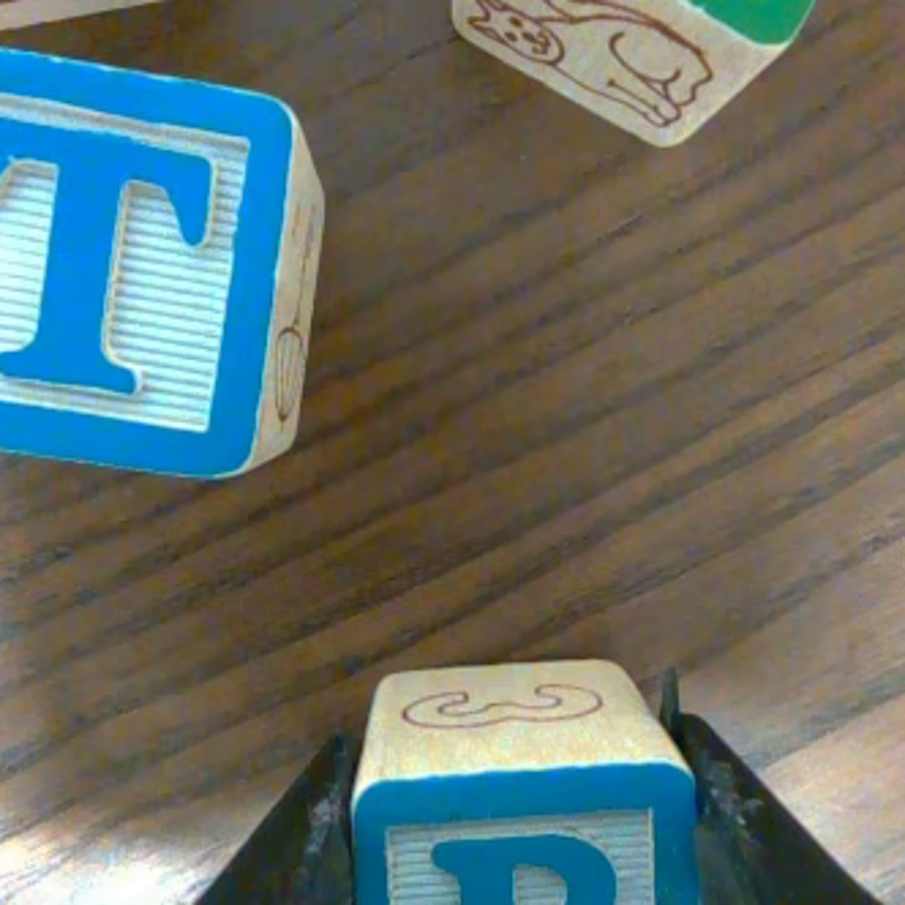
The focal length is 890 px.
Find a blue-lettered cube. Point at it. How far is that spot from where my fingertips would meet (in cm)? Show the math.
Where the fingertips would meet: pixel (499, 808), depth ≈ 9.5 cm
Blue-lettered cube: pixel (94, 246), depth ≈ 6.6 cm
Forward = object depth - fingertip depth = 6.6 - 9.5 = -2.9 cm
Right of the fingertips ≈ -3.1 cm
Down from the fingertips ≈ -5.3 cm
Distance = sqrt(forward^2 + right^2 + down^2) = sqrt((-2.9)^2 + (-3.1)^2 + (-5.3)^2) = 6.8 cm
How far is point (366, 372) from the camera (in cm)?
10.0
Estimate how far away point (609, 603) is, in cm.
10.6
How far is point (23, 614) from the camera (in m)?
0.098
